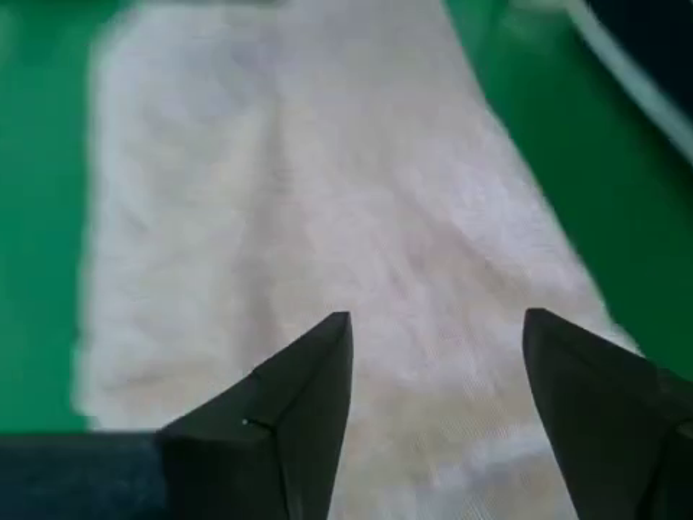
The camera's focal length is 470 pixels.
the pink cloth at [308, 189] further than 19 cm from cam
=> Yes
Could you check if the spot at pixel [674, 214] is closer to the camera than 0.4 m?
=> Yes
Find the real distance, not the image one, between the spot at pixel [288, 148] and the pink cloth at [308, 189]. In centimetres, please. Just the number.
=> 3.6
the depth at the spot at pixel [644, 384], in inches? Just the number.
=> 2.5
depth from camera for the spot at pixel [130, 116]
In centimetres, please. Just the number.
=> 29.5
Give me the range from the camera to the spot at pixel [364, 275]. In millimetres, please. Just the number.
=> 226
